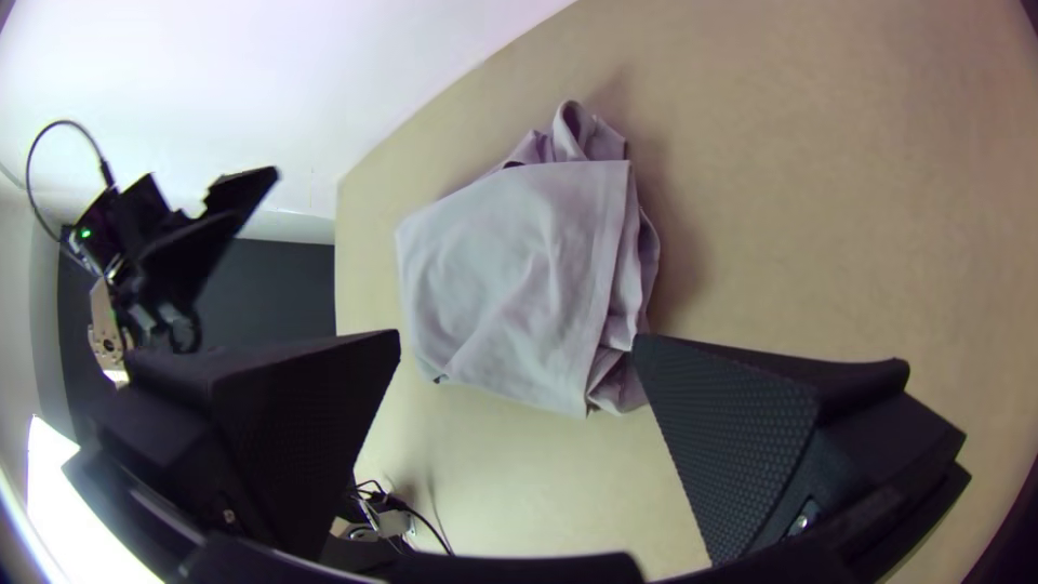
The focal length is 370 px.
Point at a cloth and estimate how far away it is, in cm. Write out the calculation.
Location: (528, 254)
Edge pixels: (518, 145), (542, 407)
Size in pixels = √((542 − 518)² + (407 − 145)²) = 263 px
Actual size ≈ 21.1 cm
Depth = focal length × actual size / size in pixels = 370 × 21.1 / 263 = 29.7 cm
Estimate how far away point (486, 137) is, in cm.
39.3
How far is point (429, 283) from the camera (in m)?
0.374
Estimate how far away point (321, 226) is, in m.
1.243
